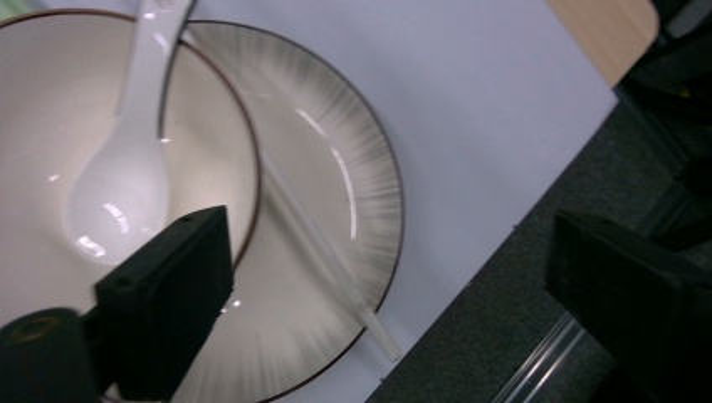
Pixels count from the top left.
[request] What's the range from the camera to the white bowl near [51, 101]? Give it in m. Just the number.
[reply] 0.140
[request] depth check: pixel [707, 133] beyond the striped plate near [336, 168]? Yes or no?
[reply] yes
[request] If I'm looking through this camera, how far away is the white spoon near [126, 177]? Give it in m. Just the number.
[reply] 0.154
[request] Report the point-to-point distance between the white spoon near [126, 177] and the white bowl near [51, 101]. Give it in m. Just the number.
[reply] 0.038
